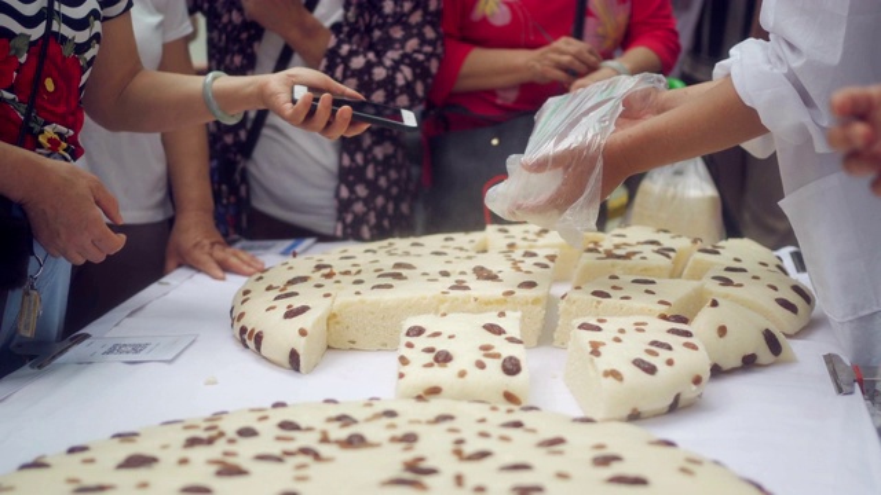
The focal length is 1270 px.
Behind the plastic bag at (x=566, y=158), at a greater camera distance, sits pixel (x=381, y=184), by forty-one centimetres.
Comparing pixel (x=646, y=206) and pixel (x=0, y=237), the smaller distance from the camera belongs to pixel (x=0, y=237).
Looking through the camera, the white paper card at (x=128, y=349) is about one hundred thirty-two centimetres away.
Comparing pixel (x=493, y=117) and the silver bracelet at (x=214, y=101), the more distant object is pixel (x=493, y=117).
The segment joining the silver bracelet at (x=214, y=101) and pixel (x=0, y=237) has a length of thirty-three centimetres.
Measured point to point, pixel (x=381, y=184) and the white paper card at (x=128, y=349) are fifty centimetres apart.
